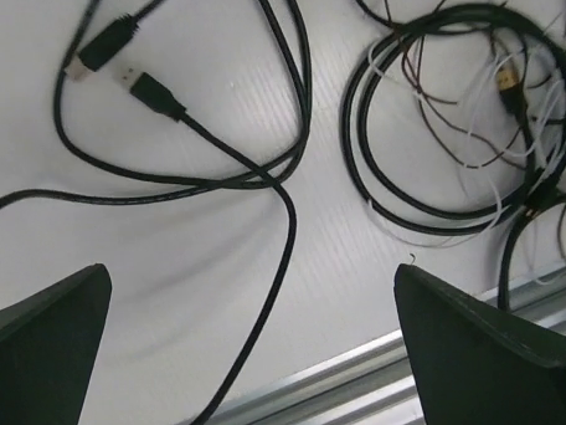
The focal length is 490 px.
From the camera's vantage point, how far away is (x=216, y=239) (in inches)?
13.27

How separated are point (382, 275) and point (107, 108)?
224 millimetres

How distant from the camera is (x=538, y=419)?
0.076 meters

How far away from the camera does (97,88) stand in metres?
0.306

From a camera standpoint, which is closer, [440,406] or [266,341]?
[440,406]

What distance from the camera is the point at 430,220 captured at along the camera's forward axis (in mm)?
359

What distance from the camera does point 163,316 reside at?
13.51 inches

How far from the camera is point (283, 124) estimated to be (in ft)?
1.077

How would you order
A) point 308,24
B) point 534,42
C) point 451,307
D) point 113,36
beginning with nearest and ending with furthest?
point 451,307 → point 113,36 → point 308,24 → point 534,42

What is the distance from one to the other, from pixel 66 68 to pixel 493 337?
0.968 feet

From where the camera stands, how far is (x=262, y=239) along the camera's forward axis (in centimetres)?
34.2

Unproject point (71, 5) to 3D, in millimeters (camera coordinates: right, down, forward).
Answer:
(-131, -128, 294)

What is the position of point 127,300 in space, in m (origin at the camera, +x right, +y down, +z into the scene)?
(-0.110, 0.062, 0.337)

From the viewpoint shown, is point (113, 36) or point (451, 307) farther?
point (113, 36)

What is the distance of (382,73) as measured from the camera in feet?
1.078

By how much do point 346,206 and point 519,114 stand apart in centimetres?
13.4

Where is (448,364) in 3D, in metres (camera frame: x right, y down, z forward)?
(0.037, 0.034, 0.111)

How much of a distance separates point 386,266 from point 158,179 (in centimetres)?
17.5

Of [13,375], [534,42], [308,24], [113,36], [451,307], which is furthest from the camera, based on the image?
[534,42]

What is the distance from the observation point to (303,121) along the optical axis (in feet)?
1.070

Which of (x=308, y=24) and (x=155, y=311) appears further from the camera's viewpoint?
(x=155, y=311)

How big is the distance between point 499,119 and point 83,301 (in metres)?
0.316

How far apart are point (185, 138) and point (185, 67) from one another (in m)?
0.045
